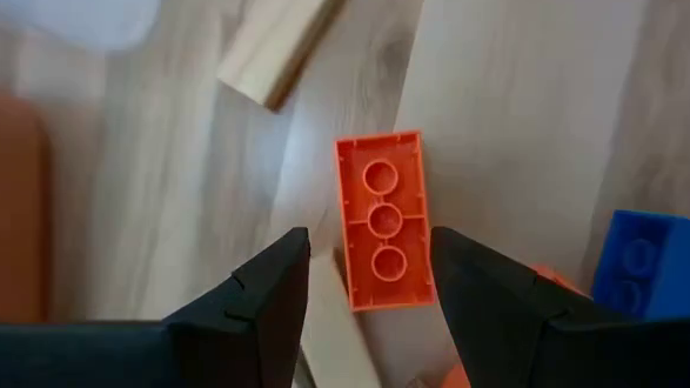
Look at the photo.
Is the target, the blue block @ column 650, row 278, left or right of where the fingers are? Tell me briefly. Right!
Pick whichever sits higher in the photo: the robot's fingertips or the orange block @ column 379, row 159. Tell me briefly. In the photo, the orange block @ column 379, row 159 appears higher than the robot's fingertips.
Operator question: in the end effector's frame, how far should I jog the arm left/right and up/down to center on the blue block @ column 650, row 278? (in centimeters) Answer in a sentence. It's 9.8 cm right and 2.0 cm down in the gripper's frame.
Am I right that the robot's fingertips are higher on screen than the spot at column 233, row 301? Yes.
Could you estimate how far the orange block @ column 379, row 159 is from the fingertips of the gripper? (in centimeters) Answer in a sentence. It's 4.3 cm.
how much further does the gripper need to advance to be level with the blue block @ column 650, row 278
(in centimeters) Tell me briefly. Roughly 1.3 cm ahead of the tips.
